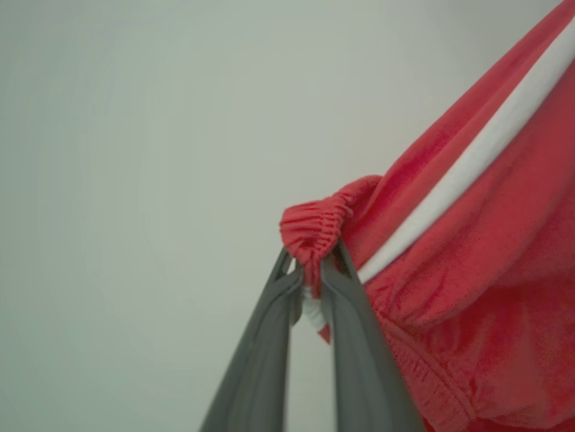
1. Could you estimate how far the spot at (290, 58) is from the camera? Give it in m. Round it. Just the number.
0.39
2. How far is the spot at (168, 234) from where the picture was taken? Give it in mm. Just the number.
374
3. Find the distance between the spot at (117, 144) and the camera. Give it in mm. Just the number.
370
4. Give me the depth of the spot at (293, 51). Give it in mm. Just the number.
394
